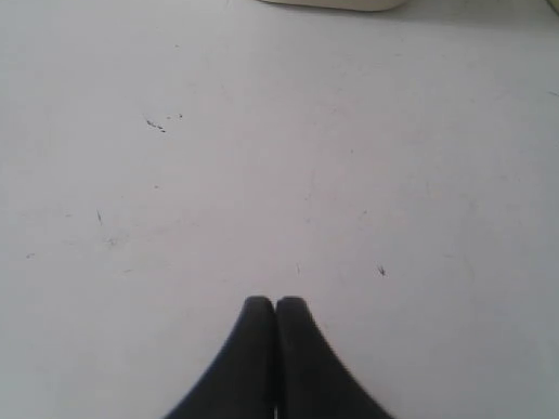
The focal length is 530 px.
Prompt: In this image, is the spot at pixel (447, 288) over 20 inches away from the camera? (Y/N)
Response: N.

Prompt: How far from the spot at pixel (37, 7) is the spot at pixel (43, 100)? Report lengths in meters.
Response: 0.102 meters

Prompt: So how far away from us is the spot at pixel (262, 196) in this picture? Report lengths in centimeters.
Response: 27.6 centimeters.

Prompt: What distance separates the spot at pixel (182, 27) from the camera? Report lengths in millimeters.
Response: The spot at pixel (182, 27) sits about 367 millimeters away.

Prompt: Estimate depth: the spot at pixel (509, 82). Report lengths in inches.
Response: Roughly 14.6 inches from the viewpoint.

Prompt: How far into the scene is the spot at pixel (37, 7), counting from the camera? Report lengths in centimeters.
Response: Depth: 36.3 centimeters.

